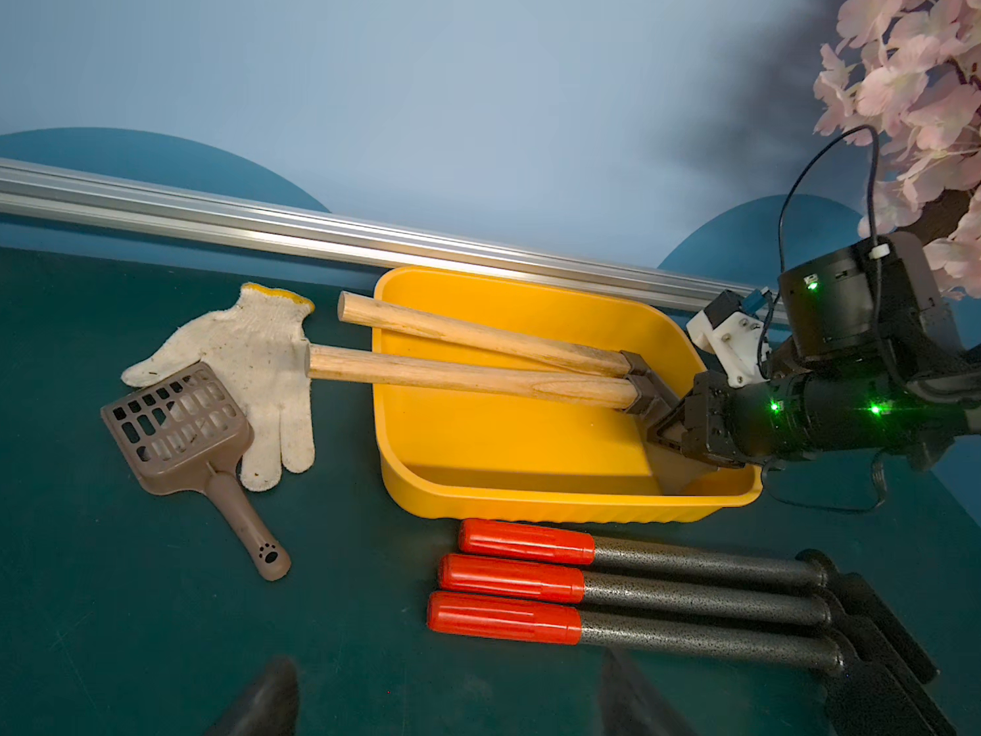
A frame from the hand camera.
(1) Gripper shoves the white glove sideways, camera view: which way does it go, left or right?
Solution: left
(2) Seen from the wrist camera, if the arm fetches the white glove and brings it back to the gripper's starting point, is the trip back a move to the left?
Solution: no
